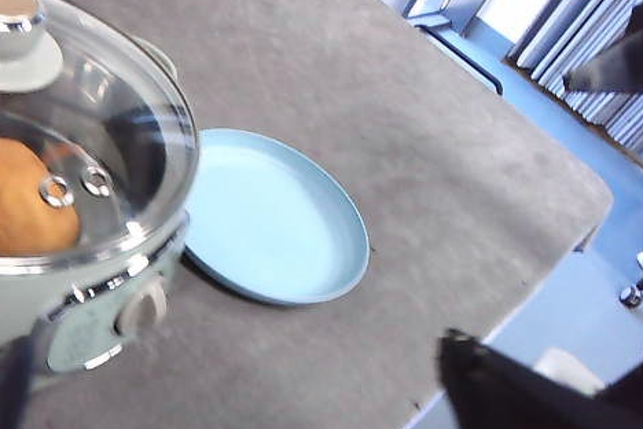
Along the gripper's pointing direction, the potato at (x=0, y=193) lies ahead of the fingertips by 20.6 centimetres.
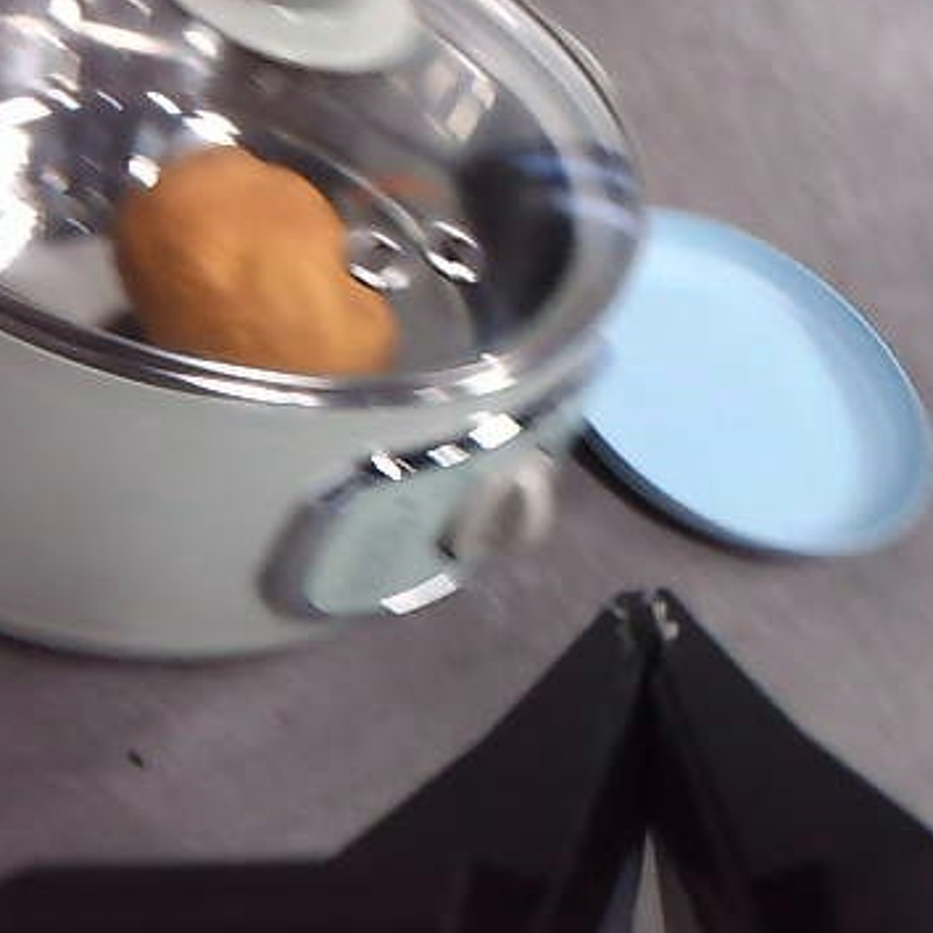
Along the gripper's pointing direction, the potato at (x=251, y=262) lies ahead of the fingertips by 20.9 centimetres.
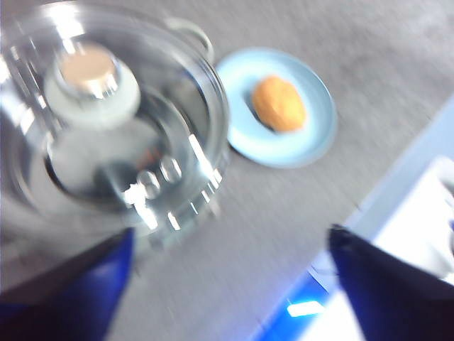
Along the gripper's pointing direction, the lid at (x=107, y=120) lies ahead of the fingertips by 14.4 centimetres.
